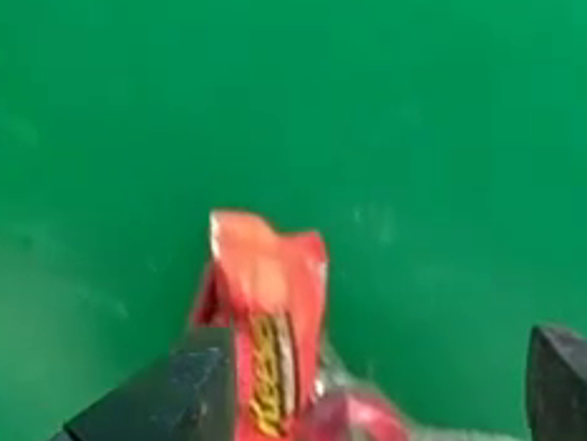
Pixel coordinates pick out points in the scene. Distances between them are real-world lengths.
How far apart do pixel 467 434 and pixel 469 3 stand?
0.414 ft

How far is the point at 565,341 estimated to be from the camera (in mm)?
100

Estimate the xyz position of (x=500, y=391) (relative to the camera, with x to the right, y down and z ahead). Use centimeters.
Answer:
(6.0, 5.0, 23.6)

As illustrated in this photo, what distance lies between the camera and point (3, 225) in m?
0.235

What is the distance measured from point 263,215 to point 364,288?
36 mm

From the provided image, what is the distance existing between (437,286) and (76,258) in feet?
0.339

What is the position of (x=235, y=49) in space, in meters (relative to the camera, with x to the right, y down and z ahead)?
(-0.016, -0.050, 0.241)

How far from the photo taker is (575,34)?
0.244 m

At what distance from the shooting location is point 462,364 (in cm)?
23.6

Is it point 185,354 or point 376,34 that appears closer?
point 185,354

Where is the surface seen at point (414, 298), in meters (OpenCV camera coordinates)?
(0.035, 0.023, 0.237)

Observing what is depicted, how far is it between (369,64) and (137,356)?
0.107m

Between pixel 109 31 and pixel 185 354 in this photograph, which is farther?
pixel 109 31

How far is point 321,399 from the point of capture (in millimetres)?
223

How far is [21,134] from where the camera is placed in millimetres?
237

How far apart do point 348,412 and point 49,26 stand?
0.138 meters

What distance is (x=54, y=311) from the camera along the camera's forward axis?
0.234 metres

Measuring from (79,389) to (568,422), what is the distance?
169mm

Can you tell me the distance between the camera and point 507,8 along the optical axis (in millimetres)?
244

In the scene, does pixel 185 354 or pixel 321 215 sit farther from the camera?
pixel 321 215

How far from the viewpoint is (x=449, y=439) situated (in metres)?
0.229
